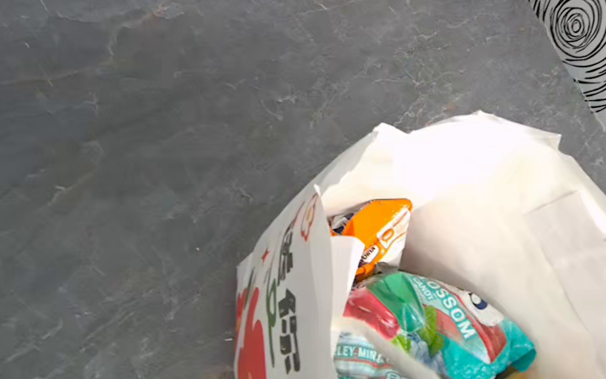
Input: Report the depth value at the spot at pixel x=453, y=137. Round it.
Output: 20 centimetres.
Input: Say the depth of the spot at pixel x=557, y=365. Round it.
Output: 26 centimetres.
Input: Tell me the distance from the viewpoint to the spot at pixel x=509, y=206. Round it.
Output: 25 centimetres.
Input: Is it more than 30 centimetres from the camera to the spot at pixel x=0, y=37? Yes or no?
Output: Yes.
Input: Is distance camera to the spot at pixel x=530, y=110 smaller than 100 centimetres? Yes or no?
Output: Yes.
